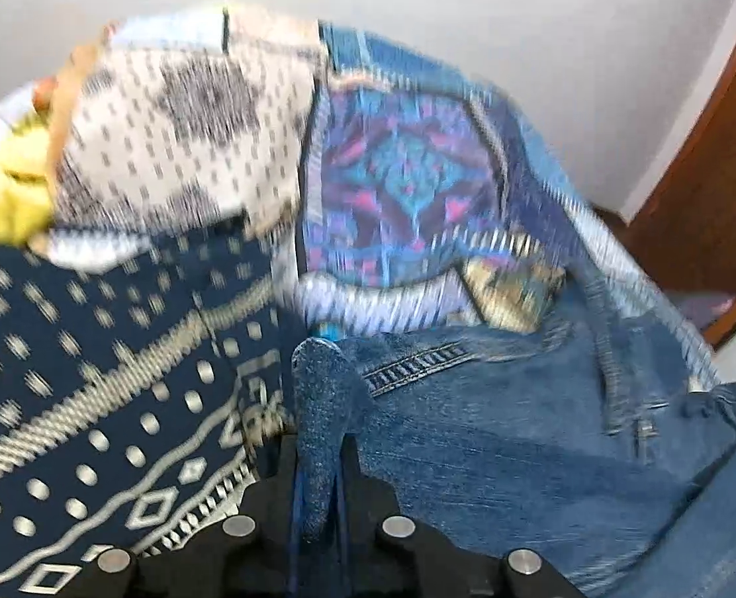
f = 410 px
The picture puts the navy patterned cloth @ [108, 409] at a depth of 159 mm.
The picture puts the denim jacket @ [551, 448] at a depth of 175 mm.
The picture puts the point at [561, 247] at a depth of 442 mm.
The picture puts the point at [38, 464] at a depth of 122 mm.
The picture puts the point at [224, 301] at a depth of 240 mm.
The picture puts the point at [100, 260] at a depth of 247 mm.
